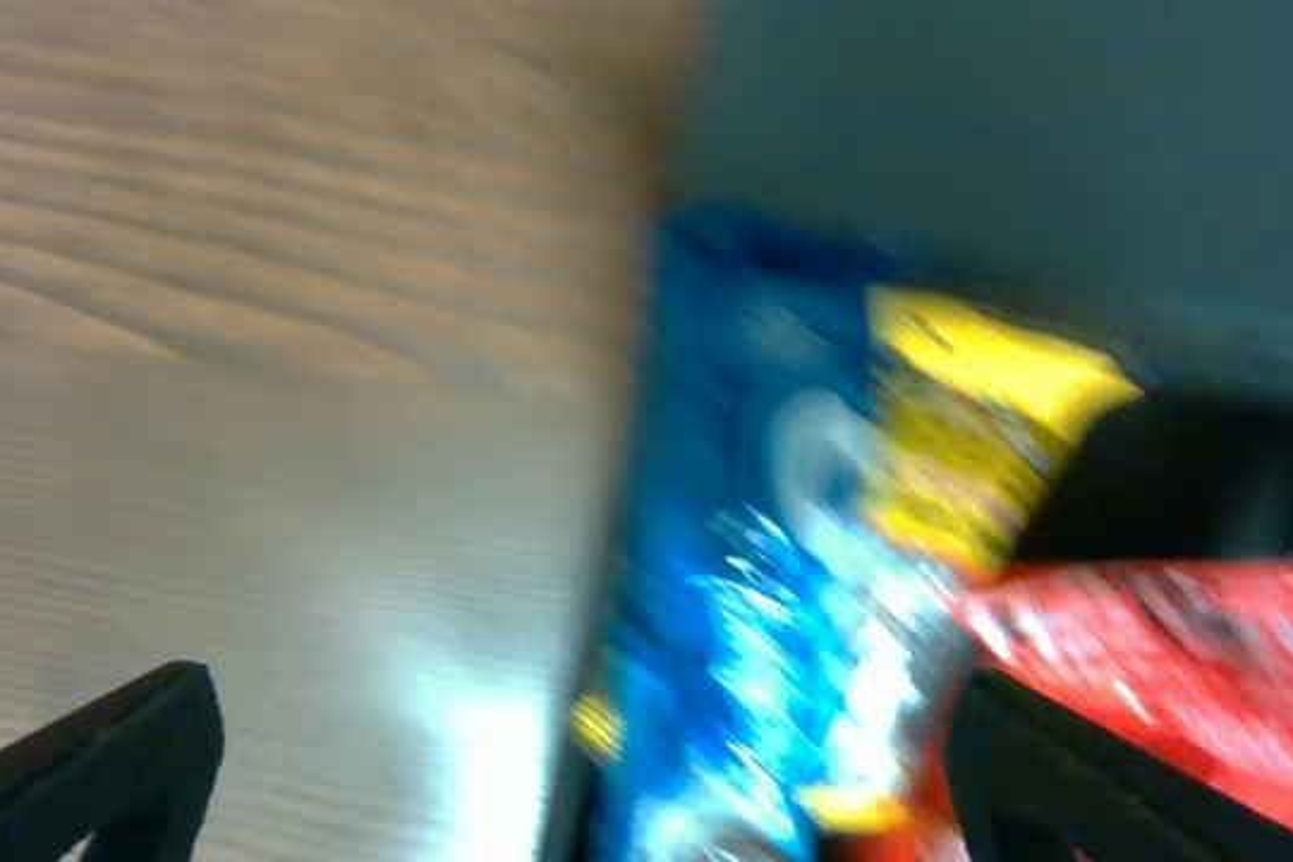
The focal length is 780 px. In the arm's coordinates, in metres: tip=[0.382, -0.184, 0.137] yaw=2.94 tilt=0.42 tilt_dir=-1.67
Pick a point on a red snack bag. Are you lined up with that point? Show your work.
Red snack bag: pixel (1179, 647)
Going straight down, the gripper lands at: (593, 526)
Error right in the image ≈ 0.136 m
Error up in the image ≈ -0.017 m
Image right, in the arm's axes = (cos(yaw), sin(yaw)) = (cos(2.94), sin(2.94)) = (-0.980, 0.200)
Image up, in the arm's axes = (-sin(yaw), cos(yaw)) = (-0.200, -0.980)
Move = error right × image right + error up × image up = 0.136 × (-0.980, 0.200) + (-0.017) × (-0.200, -0.980) = (-0.130, 0.044) m
Goal = tip + move = (0.382, -0.184) + (-0.130, 0.044) = (0.252, -0.140) m
Distance to move = √((-0.130)² + 0.044²) = 0.137 m
Lined up (within 0.02 m)? 0.137 ≥ 0.02, so no
